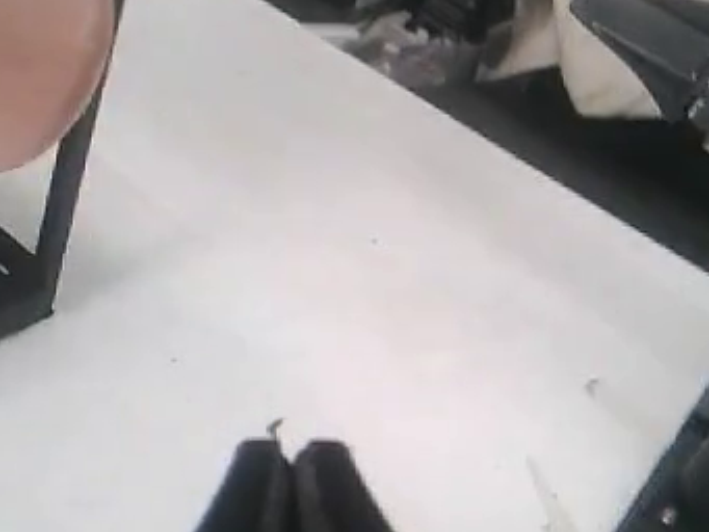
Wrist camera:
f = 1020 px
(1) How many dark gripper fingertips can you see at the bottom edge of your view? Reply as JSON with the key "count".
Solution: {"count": 2}
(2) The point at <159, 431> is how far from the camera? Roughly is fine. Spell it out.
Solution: forty-seven centimetres
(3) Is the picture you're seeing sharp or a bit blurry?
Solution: A bit blurry
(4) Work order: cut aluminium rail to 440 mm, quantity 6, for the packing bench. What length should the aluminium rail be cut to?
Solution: 440 mm
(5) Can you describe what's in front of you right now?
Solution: I'm looking down at a mostly bare white surface with a few small marks on it, and the tips of my dark gripper are at the bottom. On the left there's a dark angular frame with a rounded pinkish-tan object beside it. Beyond the surface's far edge is a dark, cluttered area with some cream-coloured material.
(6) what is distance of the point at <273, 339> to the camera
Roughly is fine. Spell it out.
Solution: fifty-five centimetres
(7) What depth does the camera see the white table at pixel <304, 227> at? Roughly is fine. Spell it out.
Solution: sixty-five centimetres
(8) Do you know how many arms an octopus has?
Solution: An octopus has eight arms.
